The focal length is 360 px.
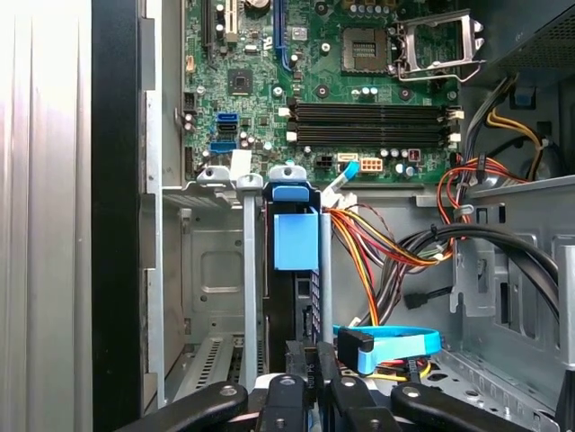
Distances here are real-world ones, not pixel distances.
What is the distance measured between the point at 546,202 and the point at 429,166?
11.0 centimetres

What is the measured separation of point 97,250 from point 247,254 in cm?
6.4

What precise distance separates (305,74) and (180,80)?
0.109m

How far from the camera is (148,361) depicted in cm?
15.1

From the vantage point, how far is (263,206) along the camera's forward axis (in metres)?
0.170

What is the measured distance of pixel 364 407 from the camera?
96mm

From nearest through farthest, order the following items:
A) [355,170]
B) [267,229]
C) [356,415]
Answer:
[356,415] → [267,229] → [355,170]

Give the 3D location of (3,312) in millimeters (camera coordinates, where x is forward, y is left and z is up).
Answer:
(309, 250, -81)

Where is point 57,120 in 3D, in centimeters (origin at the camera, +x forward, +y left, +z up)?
(31.6, 20.6, 9.0)

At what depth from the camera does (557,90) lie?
34.0cm

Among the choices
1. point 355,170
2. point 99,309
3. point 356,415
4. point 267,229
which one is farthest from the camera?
point 355,170

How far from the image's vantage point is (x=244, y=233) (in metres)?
0.172

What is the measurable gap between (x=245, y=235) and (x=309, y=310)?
1.89 inches

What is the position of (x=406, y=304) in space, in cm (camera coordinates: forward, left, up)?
(33.0, -11.1, -7.8)

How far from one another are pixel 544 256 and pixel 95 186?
252mm

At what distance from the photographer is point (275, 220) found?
0.547 feet

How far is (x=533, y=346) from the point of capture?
0.241 metres

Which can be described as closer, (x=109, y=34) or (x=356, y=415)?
(x=356, y=415)

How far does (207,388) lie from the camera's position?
10.4 cm

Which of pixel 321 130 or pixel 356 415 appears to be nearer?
pixel 356 415

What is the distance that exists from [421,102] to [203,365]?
286 millimetres

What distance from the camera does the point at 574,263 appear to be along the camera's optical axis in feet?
0.564
